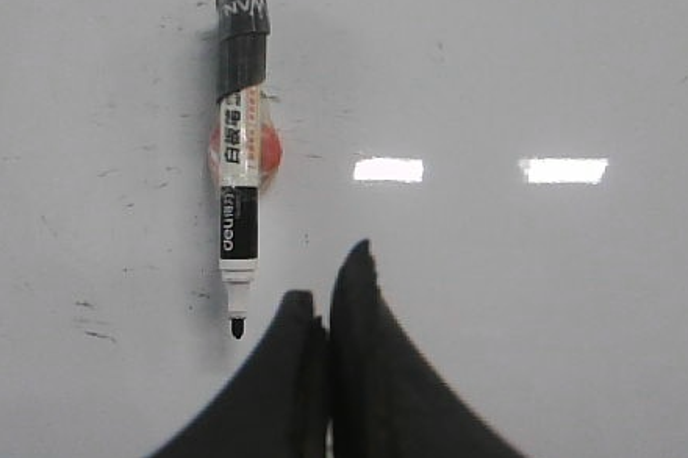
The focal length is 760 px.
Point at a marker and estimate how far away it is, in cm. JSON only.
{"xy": [243, 11], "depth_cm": 29.7}
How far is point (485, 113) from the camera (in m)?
0.33
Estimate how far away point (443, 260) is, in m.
0.33
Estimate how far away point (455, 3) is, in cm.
33.0
